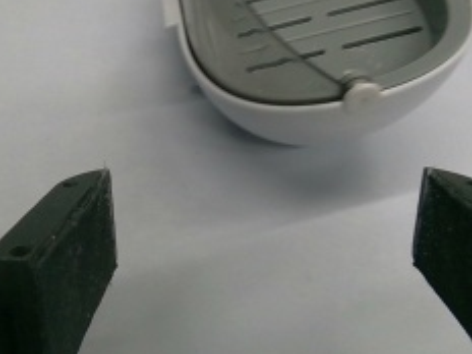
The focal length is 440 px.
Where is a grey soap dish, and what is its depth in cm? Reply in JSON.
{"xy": [320, 13], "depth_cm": 15.5}
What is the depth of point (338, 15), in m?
0.15
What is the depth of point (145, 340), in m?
0.12
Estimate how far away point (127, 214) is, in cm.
14.3
